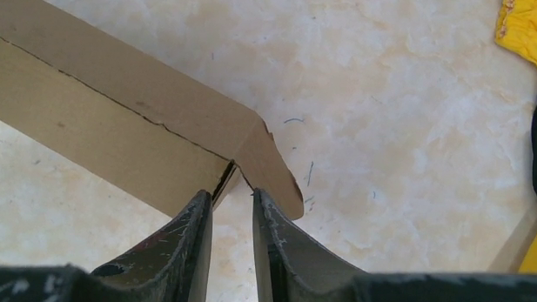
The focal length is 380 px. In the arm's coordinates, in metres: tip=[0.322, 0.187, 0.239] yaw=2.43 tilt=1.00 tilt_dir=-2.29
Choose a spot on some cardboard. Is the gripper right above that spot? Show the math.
Cardboard: pixel (117, 111)
Spot straight below the gripper: (234, 195)
Gap right in the picture ≈ -0.057 m
Gap up in the picture ≈ 0.041 m
Picture right, in the arm's axes = (cos(yaw), sin(yaw)) = (cos(2.43), sin(2.43)) = (-0.757, 0.653)
Picture up, in the arm's axes = (-sin(yaw), cos(yaw)) = (-0.653, -0.757)
Move = gap right × picture right + gap up × picture up = -0.057 × (-0.757, 0.653) + 0.041 × (-0.653, -0.757) = (0.016, -0.068) m
Target = tip + move = (0.322, 0.187) + (0.016, -0.068) = (0.338, 0.119) m
Length of the move = √(0.016² + (-0.068)²) = 0.070 m
Lined up (within 0.02 m)? 0.070 ≥ 0.02, so no
